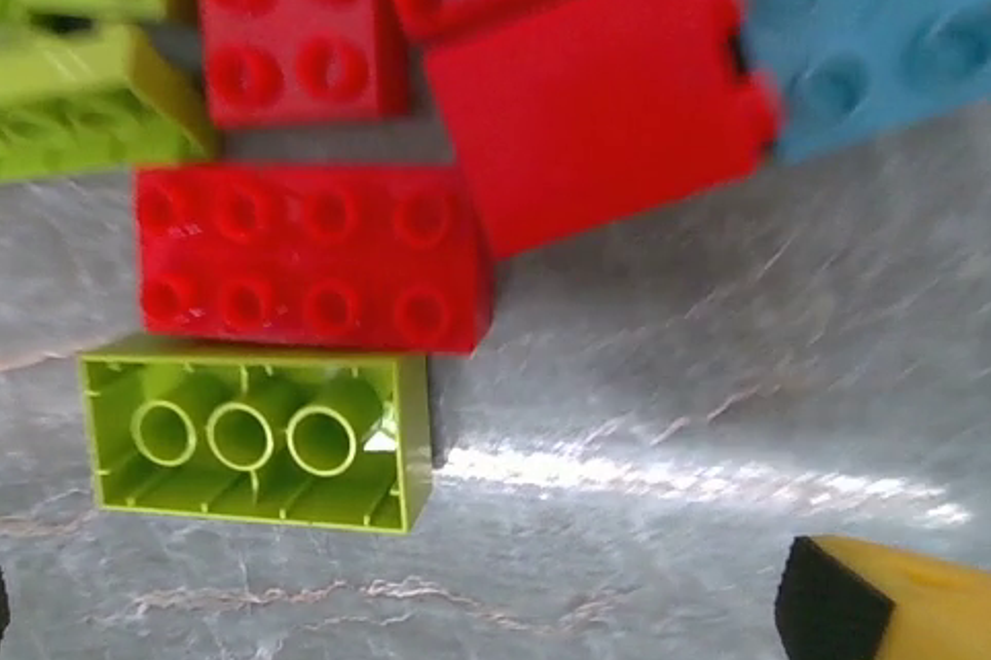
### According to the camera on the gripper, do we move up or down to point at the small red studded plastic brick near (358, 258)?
up

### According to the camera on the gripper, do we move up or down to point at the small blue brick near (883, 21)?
up

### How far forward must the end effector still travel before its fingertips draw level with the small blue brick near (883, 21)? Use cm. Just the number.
4.5

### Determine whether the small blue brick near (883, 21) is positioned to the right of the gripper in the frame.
Yes.

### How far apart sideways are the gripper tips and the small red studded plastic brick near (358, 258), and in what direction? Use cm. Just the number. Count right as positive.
-0.5

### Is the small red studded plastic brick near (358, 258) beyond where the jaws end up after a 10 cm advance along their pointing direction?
No.

